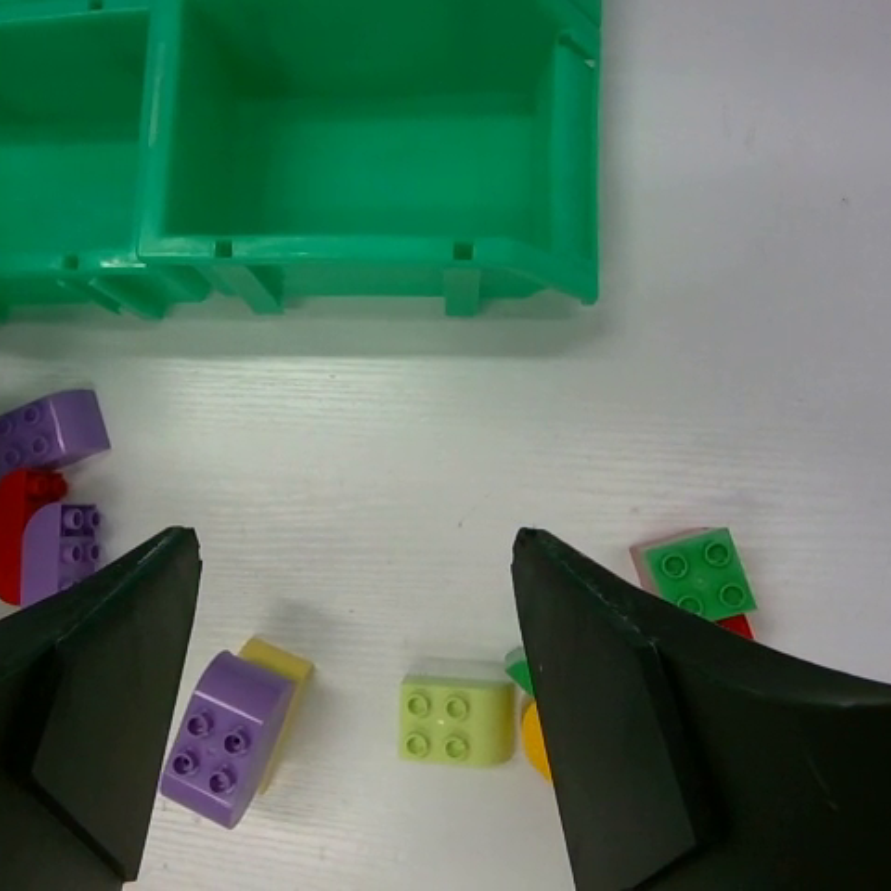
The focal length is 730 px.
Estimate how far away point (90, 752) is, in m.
0.094
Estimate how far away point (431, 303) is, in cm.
34.0
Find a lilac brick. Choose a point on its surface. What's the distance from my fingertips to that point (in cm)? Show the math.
Where the fingertips would meet: at (352, 545), depth ≈ 14.9 cm
Lilac brick: at (236, 713), depth ≈ 28.1 cm
Forward = object depth - fingertip depth = 28.1 - 14.9 = 13.2 cm
Right of the fingertips ≈ -4.4 cm
Down from the fingertips ≈ 8.4 cm
Distance = sqrt(forward^2 + right^2 + down^2) = sqrt(13.2^2 + (-4.4)^2 + 8.4^2) = 16.3 cm
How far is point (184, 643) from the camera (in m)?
0.143
